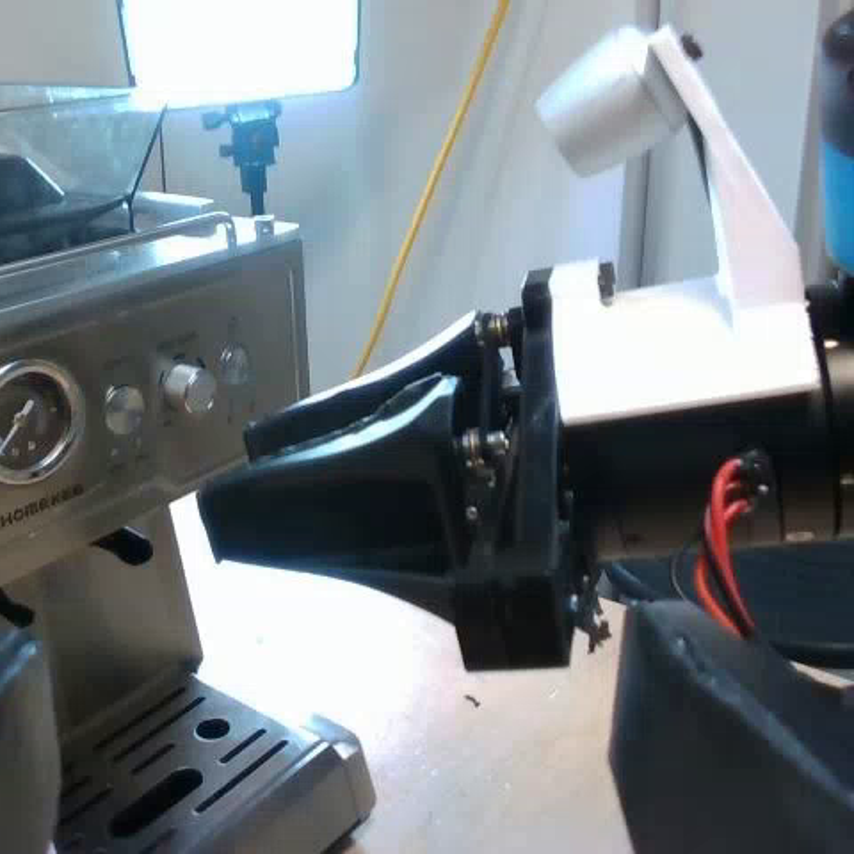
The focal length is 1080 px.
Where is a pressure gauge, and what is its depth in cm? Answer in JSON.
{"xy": [29, 404], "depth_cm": 38.3}
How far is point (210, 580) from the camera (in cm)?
83.5
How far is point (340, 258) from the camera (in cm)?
164.0
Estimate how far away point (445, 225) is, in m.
1.503
